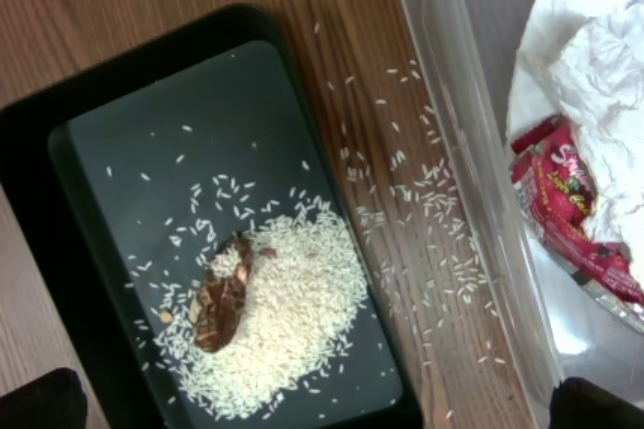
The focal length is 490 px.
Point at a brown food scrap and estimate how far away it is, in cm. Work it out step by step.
Location: (223, 291)
Endpoints: (200, 289), (244, 297)
Size in the image = √((244 − 200)² + (297 − 289)²) = 45 px
True size ≈ 2.7 cm
Distance from the camera = focal length × true size / size in the image = 490 × 2.7 / 45 = 29.4 cm
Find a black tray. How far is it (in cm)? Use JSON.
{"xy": [209, 79], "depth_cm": 29.6}
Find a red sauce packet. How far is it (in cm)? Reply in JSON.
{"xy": [551, 179], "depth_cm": 26.3}
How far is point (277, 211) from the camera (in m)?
0.31
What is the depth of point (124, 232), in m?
0.32
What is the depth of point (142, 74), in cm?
28.8
